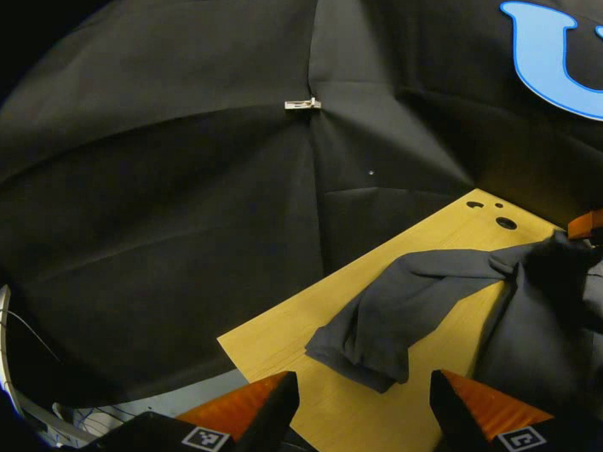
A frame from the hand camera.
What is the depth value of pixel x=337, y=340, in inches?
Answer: 11.1in
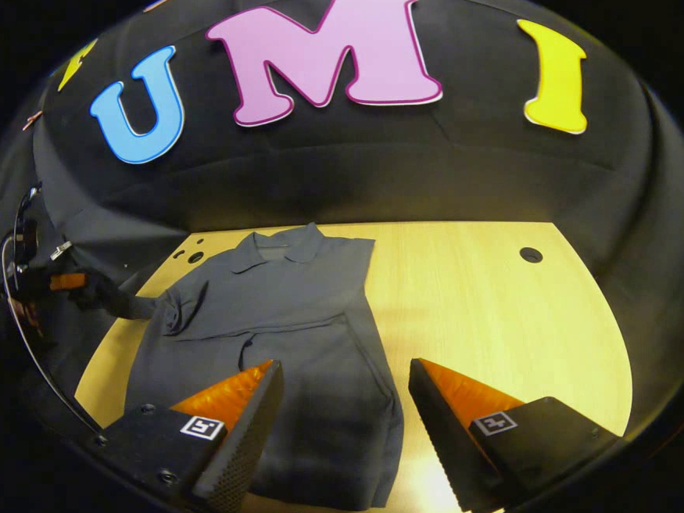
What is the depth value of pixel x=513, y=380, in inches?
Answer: 9.7in
